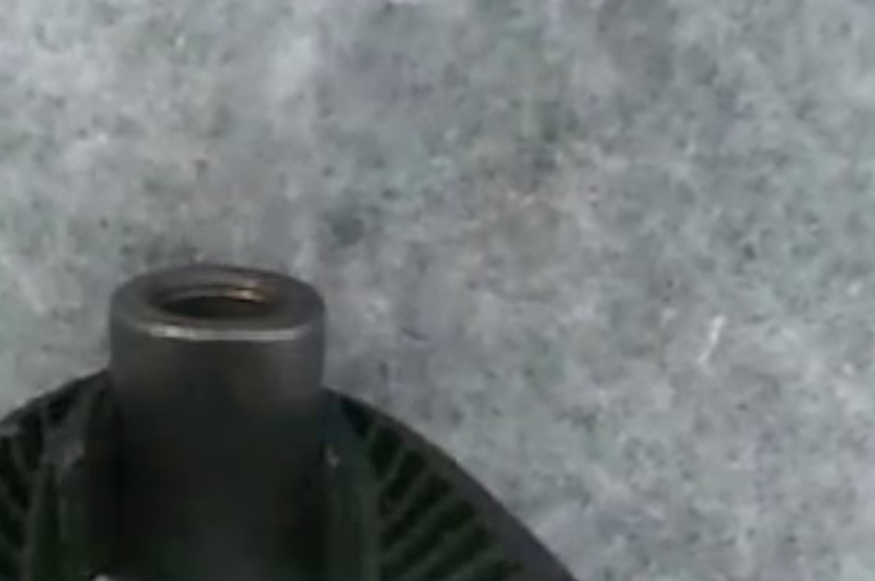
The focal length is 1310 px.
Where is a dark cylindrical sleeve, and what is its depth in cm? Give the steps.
Position in the image: (210, 474)
Edge pixels: (118, 487), (325, 485)
Size in pixels = √((325 − 118)² + (487 − 485)²) = 207 px
Real size ≈ 1.8 cm
Distance = focal length × real size / size in pixels = 1310 × 1.8 / 207 = 11.4 cm
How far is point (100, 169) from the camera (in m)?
0.126
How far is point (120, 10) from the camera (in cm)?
12.4
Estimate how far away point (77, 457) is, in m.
0.110
